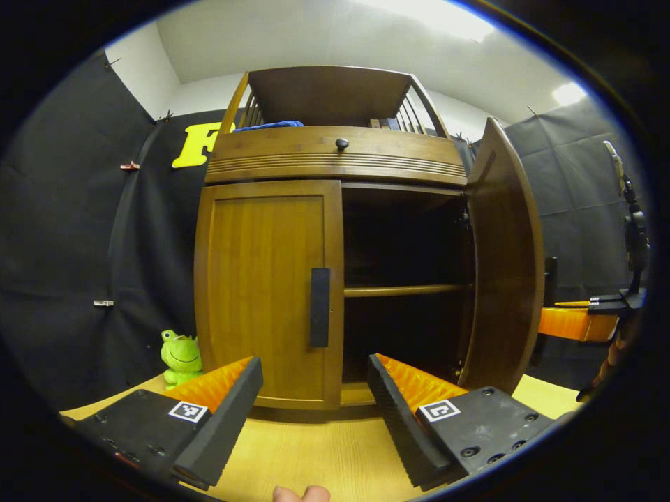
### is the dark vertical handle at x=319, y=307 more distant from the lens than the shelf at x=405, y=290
Nope

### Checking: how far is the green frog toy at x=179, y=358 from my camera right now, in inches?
The depth is 15.8 in.

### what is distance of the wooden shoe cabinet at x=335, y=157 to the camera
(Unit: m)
Roughly 0.417 m from the viewpoint.

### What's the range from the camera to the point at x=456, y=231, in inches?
That's 18.1 in.

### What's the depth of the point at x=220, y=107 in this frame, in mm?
Roughly 931 mm from the viewpoint.

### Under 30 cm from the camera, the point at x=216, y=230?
Nope

